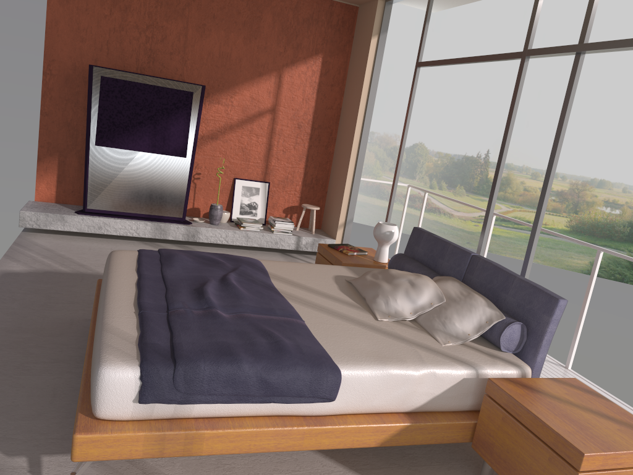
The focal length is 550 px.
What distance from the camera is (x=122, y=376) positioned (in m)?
2.23

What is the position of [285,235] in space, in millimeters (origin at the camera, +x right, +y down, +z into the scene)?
(-373, -26, 6674)

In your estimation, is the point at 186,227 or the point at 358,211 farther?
the point at 358,211

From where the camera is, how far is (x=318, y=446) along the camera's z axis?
2536 millimetres

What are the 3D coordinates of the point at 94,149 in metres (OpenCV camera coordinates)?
(-2.38, -0.95, 5.88)

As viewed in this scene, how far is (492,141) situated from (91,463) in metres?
21.7

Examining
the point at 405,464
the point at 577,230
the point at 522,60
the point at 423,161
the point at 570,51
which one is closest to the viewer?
the point at 405,464

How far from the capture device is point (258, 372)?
2377 millimetres

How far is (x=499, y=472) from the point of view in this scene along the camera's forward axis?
2.58 meters

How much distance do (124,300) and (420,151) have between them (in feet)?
69.7

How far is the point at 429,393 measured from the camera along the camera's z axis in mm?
2747

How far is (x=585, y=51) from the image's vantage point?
11.5ft

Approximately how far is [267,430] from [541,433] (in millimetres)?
1188

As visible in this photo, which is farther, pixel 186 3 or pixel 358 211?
pixel 358 211

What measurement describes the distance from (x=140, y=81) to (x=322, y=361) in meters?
4.48

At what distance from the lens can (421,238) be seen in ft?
14.3

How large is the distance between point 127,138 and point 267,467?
4370 mm

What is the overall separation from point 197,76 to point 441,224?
18.1 meters

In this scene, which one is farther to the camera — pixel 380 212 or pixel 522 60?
pixel 380 212

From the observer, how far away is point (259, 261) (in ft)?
13.5

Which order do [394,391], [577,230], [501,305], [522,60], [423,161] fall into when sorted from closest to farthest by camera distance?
[394,391] < [501,305] < [522,60] < [577,230] < [423,161]

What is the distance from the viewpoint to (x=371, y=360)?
2.68 meters

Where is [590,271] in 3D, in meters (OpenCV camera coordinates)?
(10.70, 1.31, 21.39)
